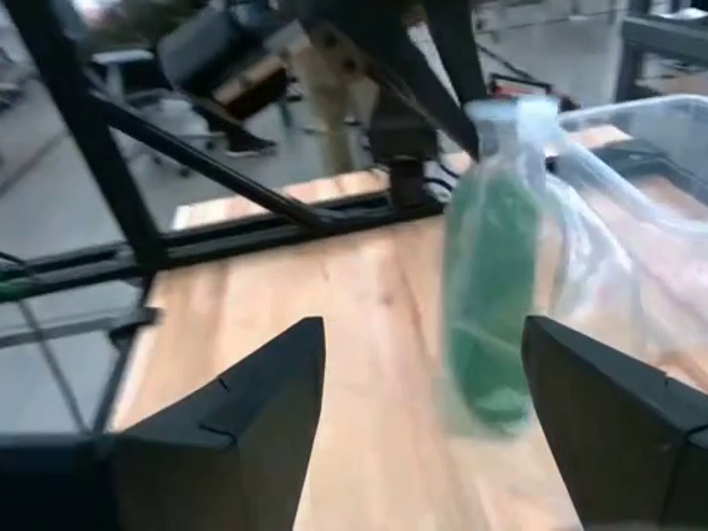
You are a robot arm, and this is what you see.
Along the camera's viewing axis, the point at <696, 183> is 551 mm out.
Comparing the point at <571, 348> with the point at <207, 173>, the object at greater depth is the point at <207, 173>.
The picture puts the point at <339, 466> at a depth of 391 mm.
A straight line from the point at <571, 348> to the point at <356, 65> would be 158 mm long.
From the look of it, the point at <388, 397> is 439 mm from the camera.
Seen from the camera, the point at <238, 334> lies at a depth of 543 mm.
